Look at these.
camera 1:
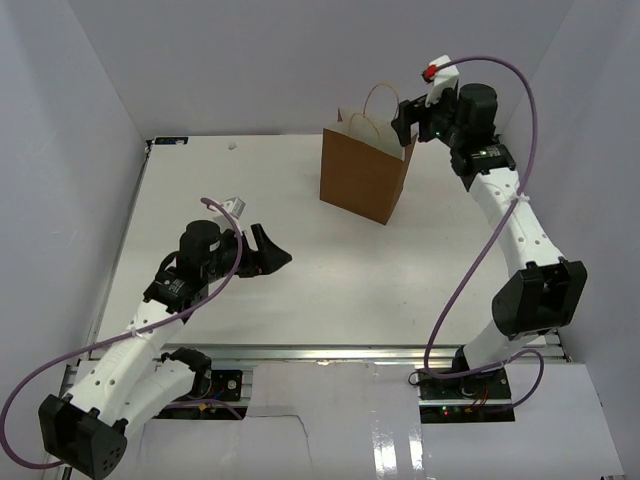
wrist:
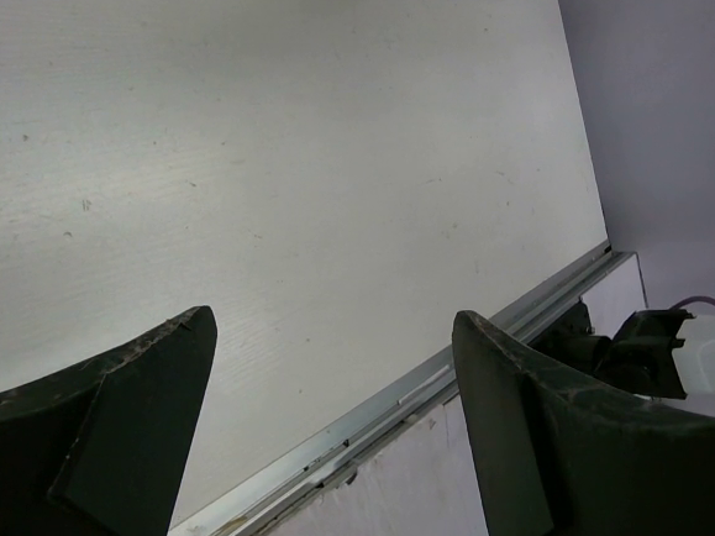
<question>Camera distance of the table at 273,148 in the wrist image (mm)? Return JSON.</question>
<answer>{"result_mm": 356}</answer>
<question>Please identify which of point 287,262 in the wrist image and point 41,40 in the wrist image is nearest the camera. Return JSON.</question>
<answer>{"result": "point 41,40 in the wrist image"}</answer>
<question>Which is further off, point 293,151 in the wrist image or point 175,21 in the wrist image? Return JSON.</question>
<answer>{"result": "point 293,151 in the wrist image"}</answer>
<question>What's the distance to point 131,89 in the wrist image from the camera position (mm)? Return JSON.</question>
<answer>{"result_mm": 293}</answer>
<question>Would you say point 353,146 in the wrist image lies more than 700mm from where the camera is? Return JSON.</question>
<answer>{"result": false}</answer>
